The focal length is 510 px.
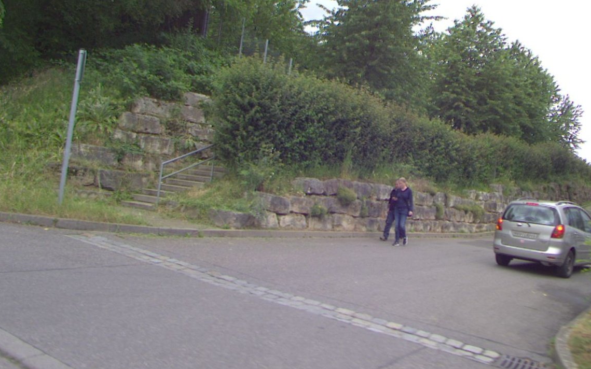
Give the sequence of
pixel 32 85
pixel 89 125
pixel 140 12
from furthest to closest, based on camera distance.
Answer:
pixel 140 12 → pixel 32 85 → pixel 89 125

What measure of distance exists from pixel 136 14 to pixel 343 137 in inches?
326

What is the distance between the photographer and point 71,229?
8.94m

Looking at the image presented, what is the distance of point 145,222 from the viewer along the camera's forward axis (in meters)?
9.71

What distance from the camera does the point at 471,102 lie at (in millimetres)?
32704

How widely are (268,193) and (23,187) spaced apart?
4.55 metres

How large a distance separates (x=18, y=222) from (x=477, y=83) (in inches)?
1222

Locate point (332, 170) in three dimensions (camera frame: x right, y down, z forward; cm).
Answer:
(108, -38, 1445)

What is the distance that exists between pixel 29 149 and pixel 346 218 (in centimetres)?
769

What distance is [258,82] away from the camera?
40.9 ft

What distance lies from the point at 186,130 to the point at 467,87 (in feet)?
80.1

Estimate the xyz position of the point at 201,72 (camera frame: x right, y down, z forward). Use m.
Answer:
(-3.22, -3.75, 18.38)

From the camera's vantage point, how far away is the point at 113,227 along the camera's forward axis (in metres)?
9.25

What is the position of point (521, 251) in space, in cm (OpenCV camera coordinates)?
(490, 142, 1058)

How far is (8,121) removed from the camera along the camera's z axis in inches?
528

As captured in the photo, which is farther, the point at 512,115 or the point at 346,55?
the point at 512,115

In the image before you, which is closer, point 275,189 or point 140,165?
point 275,189

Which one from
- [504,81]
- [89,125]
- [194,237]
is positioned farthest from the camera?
[504,81]

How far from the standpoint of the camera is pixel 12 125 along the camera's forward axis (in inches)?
519

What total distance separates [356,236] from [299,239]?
8.75 ft

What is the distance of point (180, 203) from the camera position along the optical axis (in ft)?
38.5

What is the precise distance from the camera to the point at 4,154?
1259cm

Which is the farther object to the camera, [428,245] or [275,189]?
[428,245]
